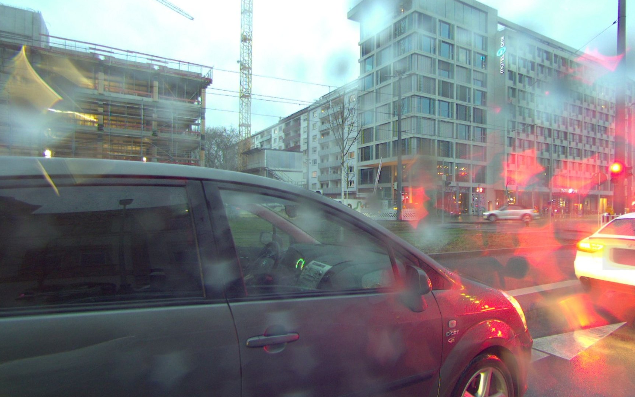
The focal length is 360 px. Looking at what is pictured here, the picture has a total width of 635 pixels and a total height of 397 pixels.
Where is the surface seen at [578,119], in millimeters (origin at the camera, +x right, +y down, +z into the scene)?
(54381, -15877, 76029)

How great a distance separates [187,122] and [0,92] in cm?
2050

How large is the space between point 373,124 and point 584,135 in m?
49.9

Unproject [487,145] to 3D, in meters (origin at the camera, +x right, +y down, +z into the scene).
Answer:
(29.97, -8.93, 64.28)

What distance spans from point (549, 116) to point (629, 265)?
78354 millimetres

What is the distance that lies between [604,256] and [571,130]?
85912 millimetres

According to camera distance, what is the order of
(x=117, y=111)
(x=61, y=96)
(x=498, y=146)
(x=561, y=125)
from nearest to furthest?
(x=61, y=96), (x=117, y=111), (x=498, y=146), (x=561, y=125)

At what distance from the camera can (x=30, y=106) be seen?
3583cm

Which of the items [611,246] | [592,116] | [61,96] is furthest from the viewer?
[592,116]

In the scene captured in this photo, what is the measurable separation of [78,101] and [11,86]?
5727 millimetres

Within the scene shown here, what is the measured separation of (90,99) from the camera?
40086mm

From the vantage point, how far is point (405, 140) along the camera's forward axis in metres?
56.4

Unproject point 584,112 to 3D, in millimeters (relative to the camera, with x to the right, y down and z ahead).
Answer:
(57086, -17655, 78065)

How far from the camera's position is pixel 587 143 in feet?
259

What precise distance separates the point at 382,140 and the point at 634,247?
188 ft

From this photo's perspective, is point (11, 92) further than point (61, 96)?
No

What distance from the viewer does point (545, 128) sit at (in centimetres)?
7123

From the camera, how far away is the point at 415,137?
183ft

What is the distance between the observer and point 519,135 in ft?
215

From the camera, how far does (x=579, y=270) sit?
5.62 metres

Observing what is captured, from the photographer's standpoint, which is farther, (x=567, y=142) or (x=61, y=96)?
(x=567, y=142)

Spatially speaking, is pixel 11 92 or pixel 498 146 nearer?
pixel 11 92

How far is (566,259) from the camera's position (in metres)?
5.73
